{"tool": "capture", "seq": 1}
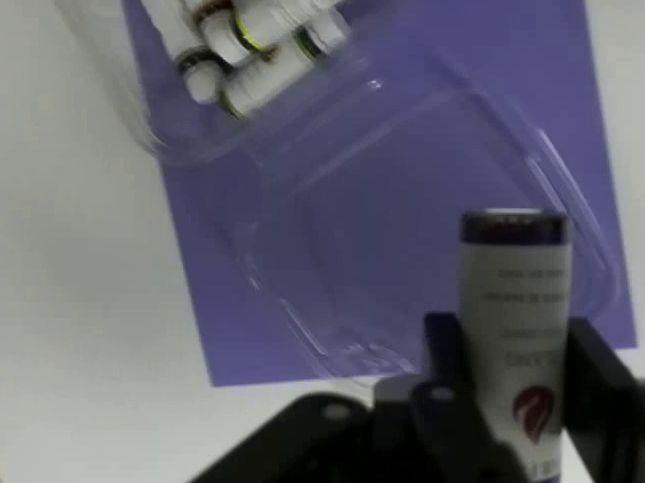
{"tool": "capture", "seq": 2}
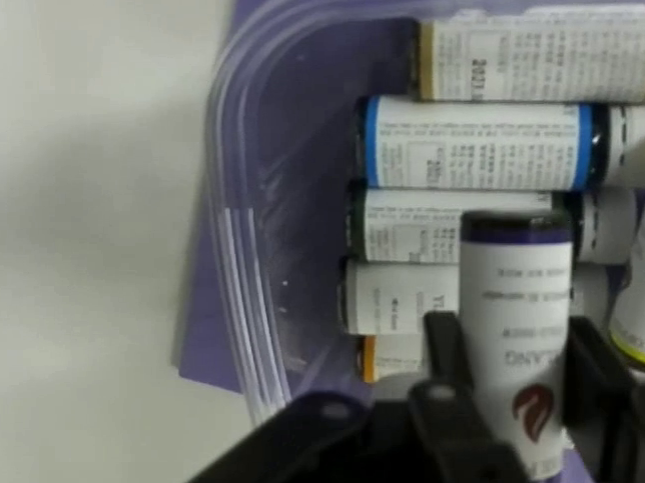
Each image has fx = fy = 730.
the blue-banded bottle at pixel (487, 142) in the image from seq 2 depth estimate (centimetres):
18
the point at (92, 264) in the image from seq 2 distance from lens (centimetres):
26
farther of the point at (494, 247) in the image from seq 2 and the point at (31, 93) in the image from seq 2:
point at (31, 93) in the image from seq 2
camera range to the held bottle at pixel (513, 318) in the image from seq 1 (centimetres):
15
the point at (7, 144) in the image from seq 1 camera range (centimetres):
52
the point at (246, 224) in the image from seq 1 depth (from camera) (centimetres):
44
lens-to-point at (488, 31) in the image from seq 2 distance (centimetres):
17
